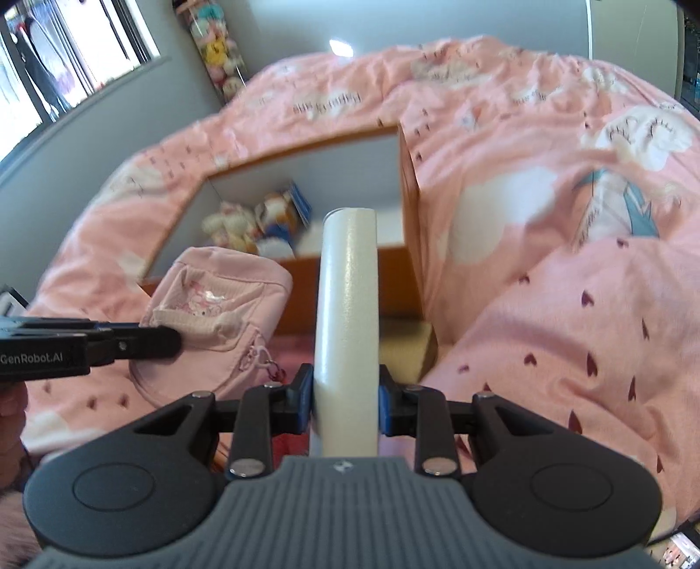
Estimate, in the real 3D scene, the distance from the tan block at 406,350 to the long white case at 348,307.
Roughly 6.3 in
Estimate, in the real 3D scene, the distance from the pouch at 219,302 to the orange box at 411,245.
Roughly 6.0 in
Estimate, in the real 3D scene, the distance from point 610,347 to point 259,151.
Roughly 27.9 in
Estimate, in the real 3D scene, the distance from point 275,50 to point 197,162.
Roughly 73.0 in
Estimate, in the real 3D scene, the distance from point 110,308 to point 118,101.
Roughly 68.6 in
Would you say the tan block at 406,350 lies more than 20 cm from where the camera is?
Yes
